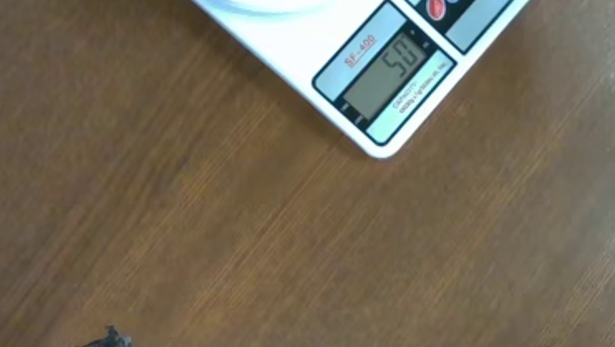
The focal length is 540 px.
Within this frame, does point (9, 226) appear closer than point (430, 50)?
No

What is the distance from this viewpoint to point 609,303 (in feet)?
0.975

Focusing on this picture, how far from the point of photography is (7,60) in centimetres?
35.1

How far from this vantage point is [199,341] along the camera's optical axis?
320 millimetres

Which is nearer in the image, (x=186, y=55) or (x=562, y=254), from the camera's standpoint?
(x=562, y=254)

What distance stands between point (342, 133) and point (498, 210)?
10.4cm

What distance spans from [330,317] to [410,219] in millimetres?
74

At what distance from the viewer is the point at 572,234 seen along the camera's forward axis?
0.304 meters

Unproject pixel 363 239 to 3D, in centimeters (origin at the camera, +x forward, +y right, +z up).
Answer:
(31.7, 3.4, -3.9)

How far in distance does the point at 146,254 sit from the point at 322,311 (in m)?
0.107

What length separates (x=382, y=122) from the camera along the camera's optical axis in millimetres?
306

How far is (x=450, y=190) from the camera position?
314mm

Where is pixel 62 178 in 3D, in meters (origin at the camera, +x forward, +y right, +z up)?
(0.340, -0.141, -0.003)

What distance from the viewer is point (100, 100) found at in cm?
34.3

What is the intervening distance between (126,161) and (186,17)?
0.094m

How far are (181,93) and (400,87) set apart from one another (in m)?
0.131

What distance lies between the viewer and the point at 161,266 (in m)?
0.327

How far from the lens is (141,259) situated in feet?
1.079

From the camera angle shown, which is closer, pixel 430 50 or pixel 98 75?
pixel 430 50

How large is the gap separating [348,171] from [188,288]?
0.115 metres

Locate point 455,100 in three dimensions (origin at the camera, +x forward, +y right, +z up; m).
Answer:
(0.320, 0.090, 0.045)
